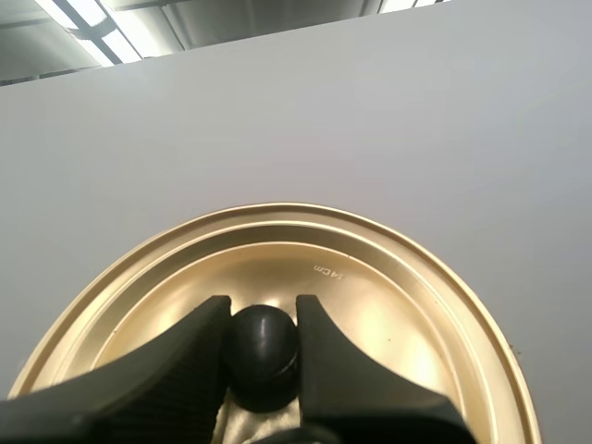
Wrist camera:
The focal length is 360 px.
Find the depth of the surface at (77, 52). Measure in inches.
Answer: The depth is 76.5 inches.
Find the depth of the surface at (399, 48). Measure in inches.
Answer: The depth is 13.8 inches.
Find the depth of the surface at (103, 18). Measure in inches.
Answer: The depth is 63.3 inches.
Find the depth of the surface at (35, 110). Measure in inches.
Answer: The depth is 13.9 inches.
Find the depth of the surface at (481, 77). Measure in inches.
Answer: The depth is 12.5 inches.
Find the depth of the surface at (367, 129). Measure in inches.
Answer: The depth is 11.7 inches.
